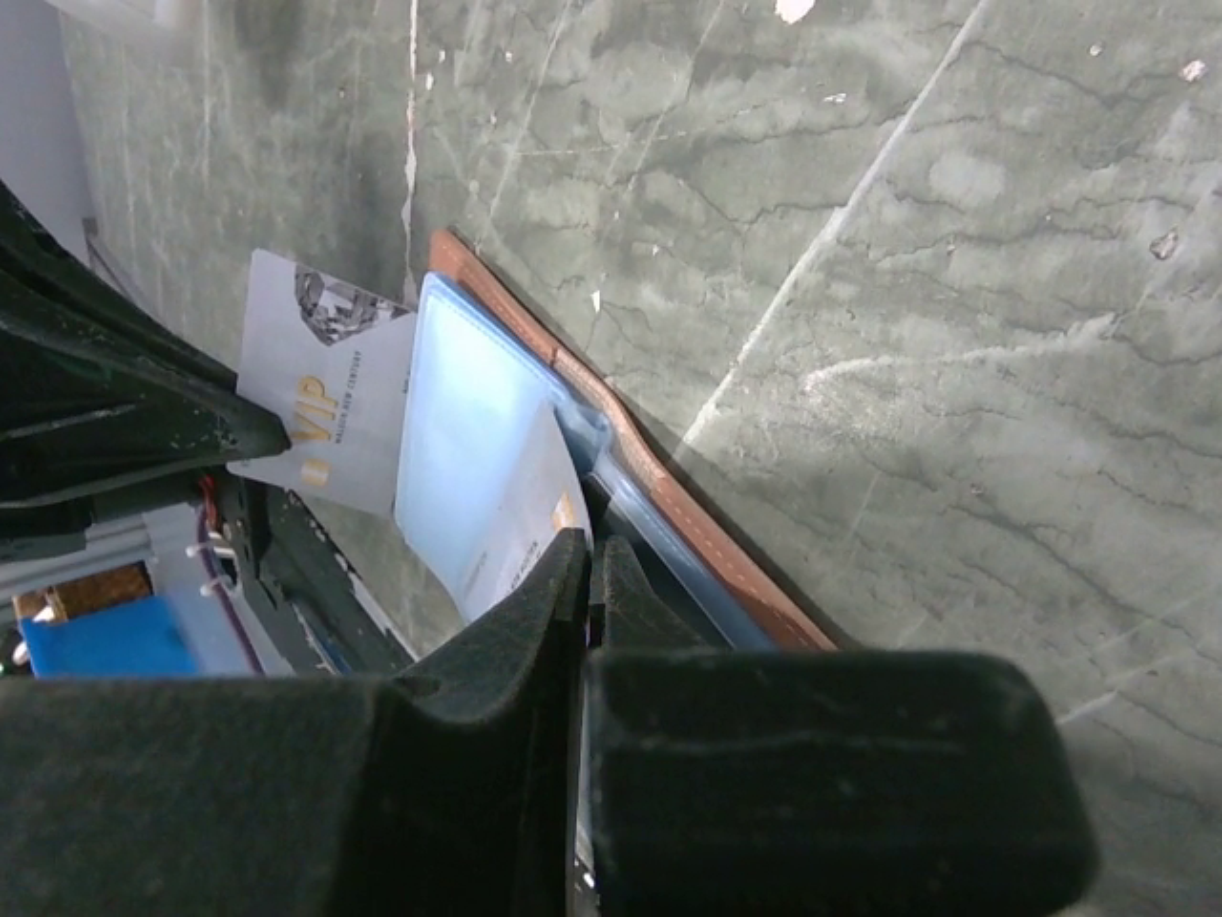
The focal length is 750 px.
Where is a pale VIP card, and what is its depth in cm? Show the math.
Position in the image: (325, 342)
Edge pixels: (239, 372), (406, 393)
Size in the image = sqrt((406 - 239)**2 + (393 - 372)**2) = 168 px
Physical size ~ 4.9 cm
Depth = focal length * physical size / size in the image = 750 * 4.9 / 168 = 21.9 cm
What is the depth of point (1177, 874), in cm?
10.0
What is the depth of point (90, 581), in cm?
79.9
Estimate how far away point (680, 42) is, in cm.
13.0
